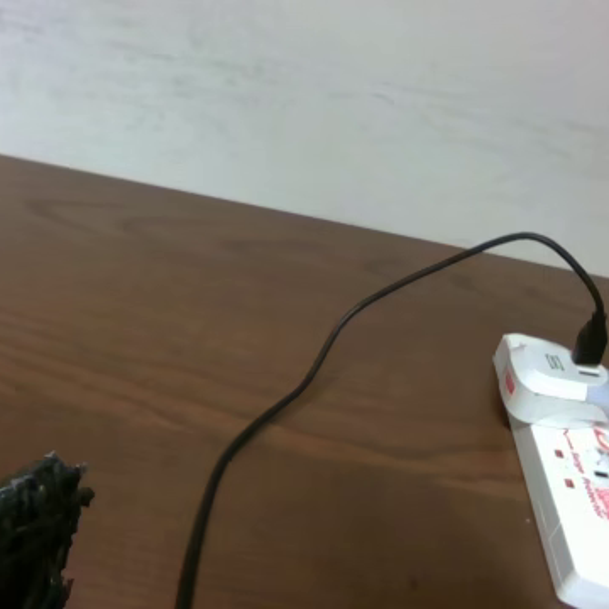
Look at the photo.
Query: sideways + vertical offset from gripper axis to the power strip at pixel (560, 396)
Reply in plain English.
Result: Shift 13.3 centimetres to the right and 11.5 centimetres down.
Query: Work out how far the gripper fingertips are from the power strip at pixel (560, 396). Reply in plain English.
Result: approx 26.8 centimetres
